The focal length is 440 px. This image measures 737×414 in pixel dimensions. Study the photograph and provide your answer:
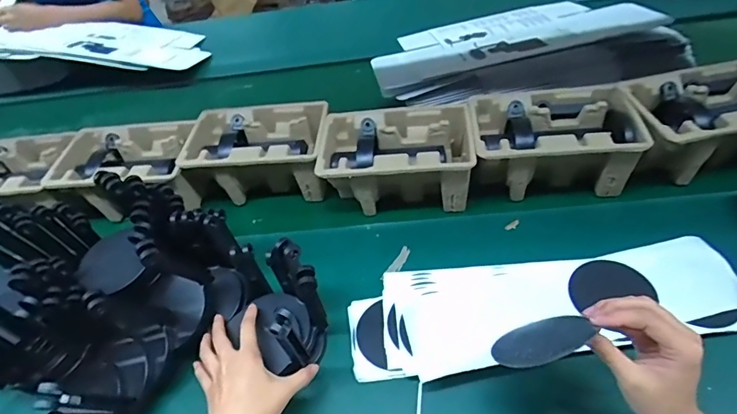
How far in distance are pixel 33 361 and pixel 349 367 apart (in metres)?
0.37

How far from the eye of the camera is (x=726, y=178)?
654 mm

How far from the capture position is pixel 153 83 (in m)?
1.10

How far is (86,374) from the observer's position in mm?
530

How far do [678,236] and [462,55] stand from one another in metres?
0.44

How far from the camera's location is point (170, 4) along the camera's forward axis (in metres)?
2.06

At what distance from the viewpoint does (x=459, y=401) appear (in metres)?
0.48

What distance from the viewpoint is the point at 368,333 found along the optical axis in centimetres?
55.7

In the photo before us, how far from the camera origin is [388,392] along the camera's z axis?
1.668ft

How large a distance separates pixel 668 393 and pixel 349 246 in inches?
15.88

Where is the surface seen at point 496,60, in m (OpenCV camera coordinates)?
(0.218, -0.250, 0.759)

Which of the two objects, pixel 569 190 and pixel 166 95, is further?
pixel 166 95

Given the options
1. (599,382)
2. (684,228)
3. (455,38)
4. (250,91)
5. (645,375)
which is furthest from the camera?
(250,91)

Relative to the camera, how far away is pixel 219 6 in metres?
1.90

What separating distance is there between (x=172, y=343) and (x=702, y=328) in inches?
24.00

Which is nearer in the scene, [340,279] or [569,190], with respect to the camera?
[340,279]

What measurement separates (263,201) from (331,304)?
10.33 inches

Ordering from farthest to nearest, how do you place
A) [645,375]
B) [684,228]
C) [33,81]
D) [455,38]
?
[33,81]
[455,38]
[684,228]
[645,375]

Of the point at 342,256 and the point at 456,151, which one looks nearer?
the point at 342,256

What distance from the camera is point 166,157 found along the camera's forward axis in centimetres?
74.7

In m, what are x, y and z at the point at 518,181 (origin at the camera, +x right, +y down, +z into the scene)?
(0.218, -0.036, 0.646)

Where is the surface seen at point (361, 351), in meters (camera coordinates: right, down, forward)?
(-0.009, 0.175, 0.540)

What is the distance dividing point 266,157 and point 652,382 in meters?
0.54
